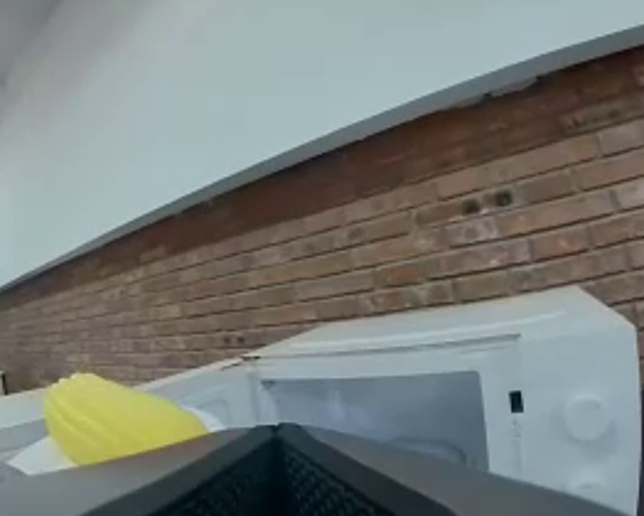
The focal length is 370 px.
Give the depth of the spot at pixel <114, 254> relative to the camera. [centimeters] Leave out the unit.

148

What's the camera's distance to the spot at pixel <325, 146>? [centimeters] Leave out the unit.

88

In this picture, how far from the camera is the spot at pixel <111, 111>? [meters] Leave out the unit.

1.27

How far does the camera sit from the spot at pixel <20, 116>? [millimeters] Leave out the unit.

1876

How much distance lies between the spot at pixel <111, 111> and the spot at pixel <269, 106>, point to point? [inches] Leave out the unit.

32

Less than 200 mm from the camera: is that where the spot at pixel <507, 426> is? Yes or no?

No.

